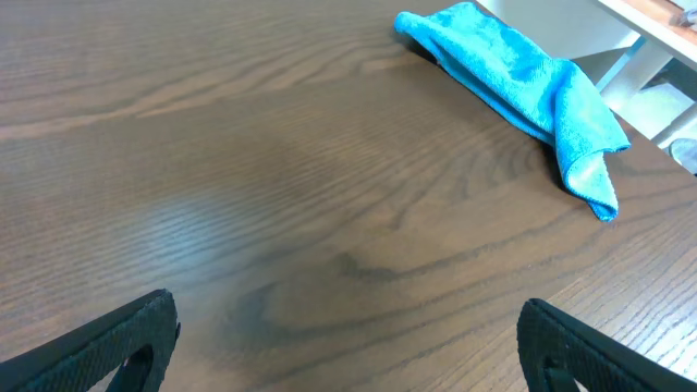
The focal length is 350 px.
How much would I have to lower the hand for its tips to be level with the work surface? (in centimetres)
Approx. 13.3 cm
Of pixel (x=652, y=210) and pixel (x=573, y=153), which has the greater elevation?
Pixel (x=573, y=153)
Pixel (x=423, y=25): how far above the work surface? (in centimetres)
Approx. 3.9 cm
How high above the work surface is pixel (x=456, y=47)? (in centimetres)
Approx. 3.8 cm
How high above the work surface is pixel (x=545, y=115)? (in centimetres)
Approx. 2.7 cm
